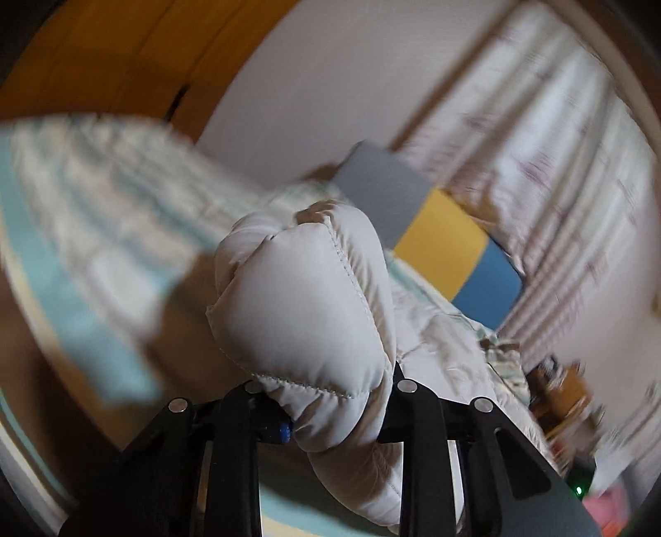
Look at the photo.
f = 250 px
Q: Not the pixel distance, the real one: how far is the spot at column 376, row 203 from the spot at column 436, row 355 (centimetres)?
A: 83.7
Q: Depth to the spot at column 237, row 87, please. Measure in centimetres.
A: 119.1
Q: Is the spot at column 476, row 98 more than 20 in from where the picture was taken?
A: yep
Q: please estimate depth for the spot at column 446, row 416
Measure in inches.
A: 2.6
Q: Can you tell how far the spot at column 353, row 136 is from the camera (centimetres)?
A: 121.8
